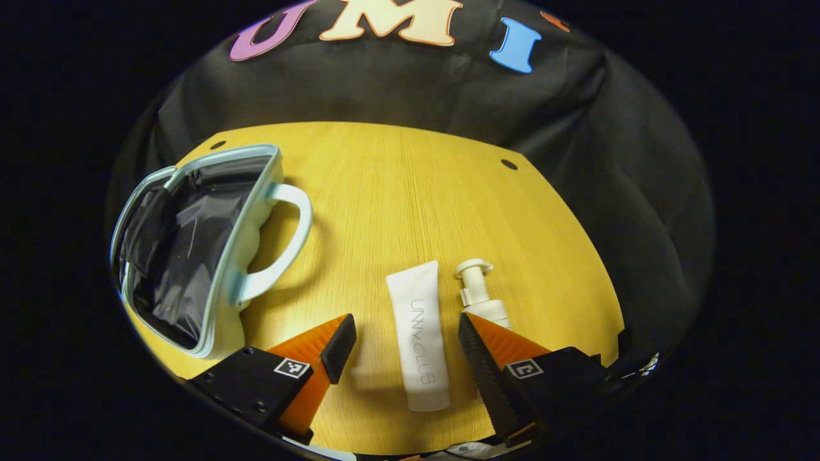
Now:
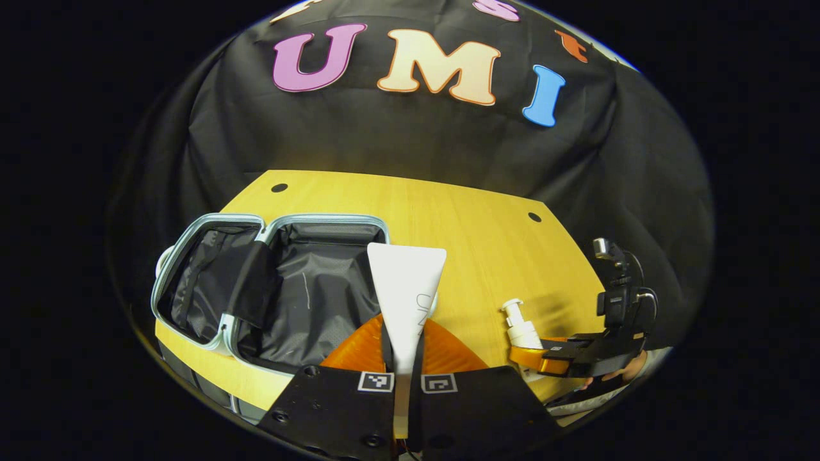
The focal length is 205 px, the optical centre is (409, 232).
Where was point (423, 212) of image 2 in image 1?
[356, 152]
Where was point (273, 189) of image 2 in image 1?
[211, 147]
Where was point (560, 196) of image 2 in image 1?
[541, 150]
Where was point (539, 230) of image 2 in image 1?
[514, 178]
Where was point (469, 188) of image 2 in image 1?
[427, 135]
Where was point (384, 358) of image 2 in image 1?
on the gripper
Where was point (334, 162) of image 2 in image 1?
[277, 115]
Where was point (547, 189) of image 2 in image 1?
[526, 141]
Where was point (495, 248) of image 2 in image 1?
[447, 191]
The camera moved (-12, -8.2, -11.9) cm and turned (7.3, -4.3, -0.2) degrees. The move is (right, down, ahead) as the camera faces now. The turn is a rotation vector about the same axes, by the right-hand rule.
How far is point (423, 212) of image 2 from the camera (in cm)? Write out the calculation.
Match in image 1: (356, 152)
Lens distortion: too large to triangulate
Depth by eye ~ 55.2 cm
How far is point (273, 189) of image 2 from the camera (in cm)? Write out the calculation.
Match in image 1: (211, 147)
Lens distortion: too large to triangulate
Depth by eye ~ 54.8 cm
